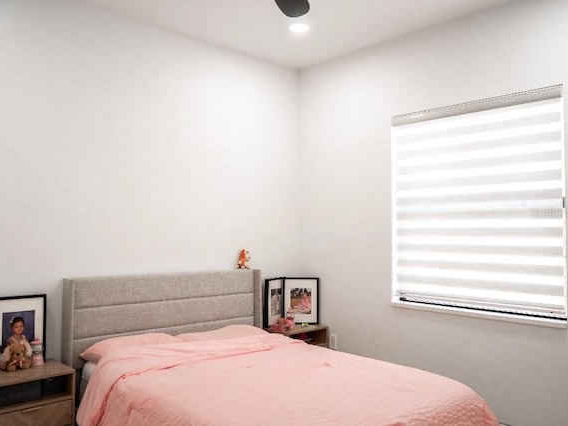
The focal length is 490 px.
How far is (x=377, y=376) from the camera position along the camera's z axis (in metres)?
2.68

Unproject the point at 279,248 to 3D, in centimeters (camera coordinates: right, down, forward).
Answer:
(-4, 33, 450)

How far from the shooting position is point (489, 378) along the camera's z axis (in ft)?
10.9

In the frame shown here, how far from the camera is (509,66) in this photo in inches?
130

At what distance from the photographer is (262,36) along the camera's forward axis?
12.8 feet

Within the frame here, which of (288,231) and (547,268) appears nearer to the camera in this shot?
(547,268)

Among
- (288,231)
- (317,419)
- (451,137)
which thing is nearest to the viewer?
(317,419)

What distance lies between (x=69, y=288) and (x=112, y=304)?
1.04 feet

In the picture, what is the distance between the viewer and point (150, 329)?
11.2 ft

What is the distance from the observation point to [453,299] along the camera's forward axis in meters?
3.56

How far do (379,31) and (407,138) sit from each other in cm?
86

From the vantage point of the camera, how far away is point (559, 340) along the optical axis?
303cm

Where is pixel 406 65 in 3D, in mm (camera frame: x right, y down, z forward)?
(968, -1167, 3877)

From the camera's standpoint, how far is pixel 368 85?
4.13m

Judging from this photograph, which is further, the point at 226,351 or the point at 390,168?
the point at 390,168

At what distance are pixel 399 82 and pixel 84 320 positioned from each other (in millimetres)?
2925

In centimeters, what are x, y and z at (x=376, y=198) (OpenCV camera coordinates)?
(76, -12, 404)

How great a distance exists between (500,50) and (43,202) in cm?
319

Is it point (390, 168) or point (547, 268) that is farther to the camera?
point (390, 168)

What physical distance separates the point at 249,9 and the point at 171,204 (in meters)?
1.53

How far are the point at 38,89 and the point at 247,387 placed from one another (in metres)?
2.25

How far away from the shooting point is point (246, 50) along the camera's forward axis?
420 centimetres

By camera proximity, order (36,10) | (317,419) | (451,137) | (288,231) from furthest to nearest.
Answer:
(288,231)
(451,137)
(36,10)
(317,419)
